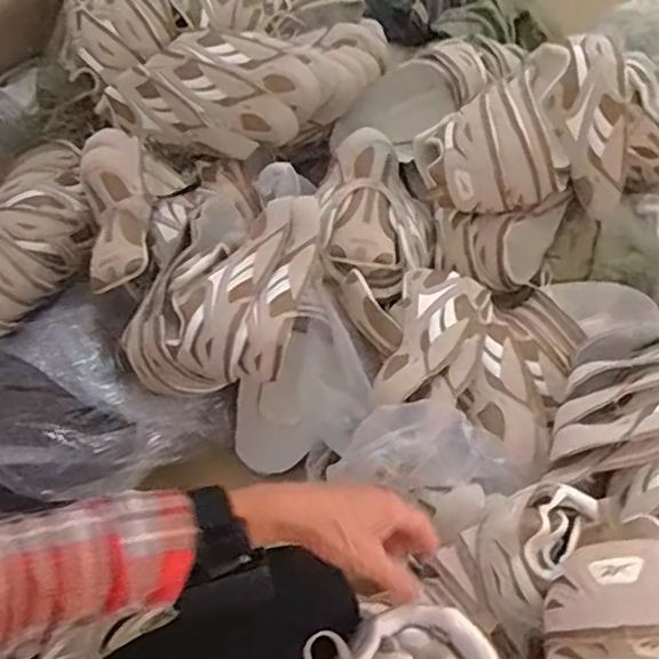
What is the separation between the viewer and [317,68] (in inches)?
43.81

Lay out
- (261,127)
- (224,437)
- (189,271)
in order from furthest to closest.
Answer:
(261,127)
(224,437)
(189,271)

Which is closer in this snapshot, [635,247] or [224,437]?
[224,437]

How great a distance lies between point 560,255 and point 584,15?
130.5 centimetres

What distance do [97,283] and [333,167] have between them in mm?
391

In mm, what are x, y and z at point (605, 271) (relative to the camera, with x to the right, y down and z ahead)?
(444, -93, 1061)

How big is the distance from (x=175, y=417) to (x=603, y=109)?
723 millimetres

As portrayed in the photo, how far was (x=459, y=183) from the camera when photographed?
90.5 cm

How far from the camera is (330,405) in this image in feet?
3.205

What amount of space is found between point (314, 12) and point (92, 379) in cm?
82.0

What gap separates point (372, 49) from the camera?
4.028 feet

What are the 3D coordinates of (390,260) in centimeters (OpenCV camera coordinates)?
(8.6, -9.8, 93.2)

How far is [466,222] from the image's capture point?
3.234 feet

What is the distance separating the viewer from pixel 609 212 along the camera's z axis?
1.009 metres

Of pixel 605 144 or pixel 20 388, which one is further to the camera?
pixel 605 144

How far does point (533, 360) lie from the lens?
87.6 centimetres

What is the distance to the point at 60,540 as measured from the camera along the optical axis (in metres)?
0.383

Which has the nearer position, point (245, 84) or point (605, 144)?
point (605, 144)

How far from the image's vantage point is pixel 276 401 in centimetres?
99.4

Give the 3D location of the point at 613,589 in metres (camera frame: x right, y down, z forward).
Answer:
(0.209, 0.191, 0.485)

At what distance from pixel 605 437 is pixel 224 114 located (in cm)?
70.1

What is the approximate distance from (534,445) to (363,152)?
1.615 ft

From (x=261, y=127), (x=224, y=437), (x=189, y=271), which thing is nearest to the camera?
(x=189, y=271)
